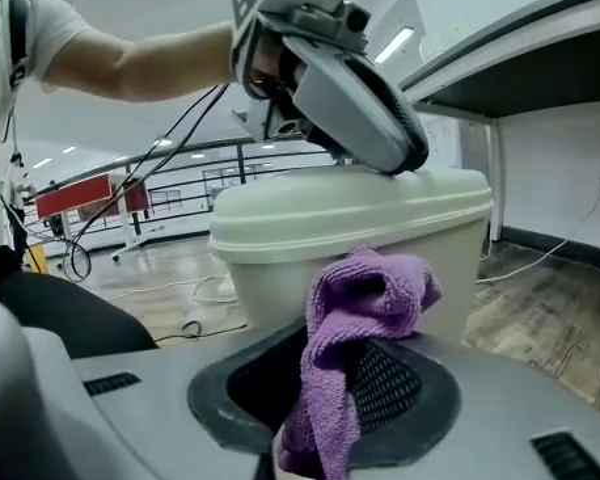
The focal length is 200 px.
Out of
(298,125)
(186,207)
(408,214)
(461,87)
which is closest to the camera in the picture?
(408,214)

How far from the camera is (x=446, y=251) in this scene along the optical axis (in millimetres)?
126

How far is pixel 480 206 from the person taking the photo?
4.87 inches

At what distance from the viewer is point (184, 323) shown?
2.133ft

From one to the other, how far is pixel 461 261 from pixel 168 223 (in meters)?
2.884

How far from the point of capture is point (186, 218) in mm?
2355

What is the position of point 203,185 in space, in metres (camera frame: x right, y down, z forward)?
(-1.206, -0.655, 2.311)

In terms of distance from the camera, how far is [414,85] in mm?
484

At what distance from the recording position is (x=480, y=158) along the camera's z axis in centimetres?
77.5

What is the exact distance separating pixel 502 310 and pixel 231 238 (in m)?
0.744

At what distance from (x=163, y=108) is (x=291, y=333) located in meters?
4.881

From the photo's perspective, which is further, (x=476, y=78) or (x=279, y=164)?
(x=279, y=164)

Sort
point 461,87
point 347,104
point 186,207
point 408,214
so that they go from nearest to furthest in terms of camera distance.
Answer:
point 347,104
point 408,214
point 461,87
point 186,207

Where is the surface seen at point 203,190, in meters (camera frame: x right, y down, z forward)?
(-1.220, -0.599, 2.351)

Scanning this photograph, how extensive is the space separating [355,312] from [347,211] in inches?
1.95

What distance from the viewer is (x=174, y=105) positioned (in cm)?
314.1

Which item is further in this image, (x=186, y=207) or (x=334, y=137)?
(x=186, y=207)

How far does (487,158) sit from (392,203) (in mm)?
1308

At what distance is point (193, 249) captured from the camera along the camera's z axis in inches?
64.95

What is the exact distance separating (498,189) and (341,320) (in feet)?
4.404

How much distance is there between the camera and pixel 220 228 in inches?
4.46

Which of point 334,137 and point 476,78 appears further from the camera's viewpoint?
point 476,78

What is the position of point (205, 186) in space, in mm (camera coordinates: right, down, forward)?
(-1178, -633, 2295)
